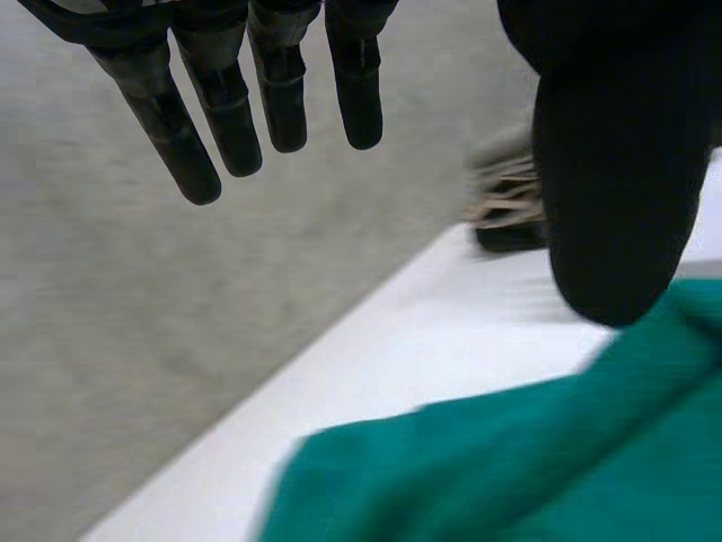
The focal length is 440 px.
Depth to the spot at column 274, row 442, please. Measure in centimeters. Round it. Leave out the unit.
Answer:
49
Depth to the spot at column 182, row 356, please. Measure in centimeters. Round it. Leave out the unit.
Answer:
62
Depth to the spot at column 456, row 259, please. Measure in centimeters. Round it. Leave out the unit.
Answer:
74
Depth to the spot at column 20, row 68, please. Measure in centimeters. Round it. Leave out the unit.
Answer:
55
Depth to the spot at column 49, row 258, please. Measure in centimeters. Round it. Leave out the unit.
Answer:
54
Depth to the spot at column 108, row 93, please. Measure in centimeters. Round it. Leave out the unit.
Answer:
60
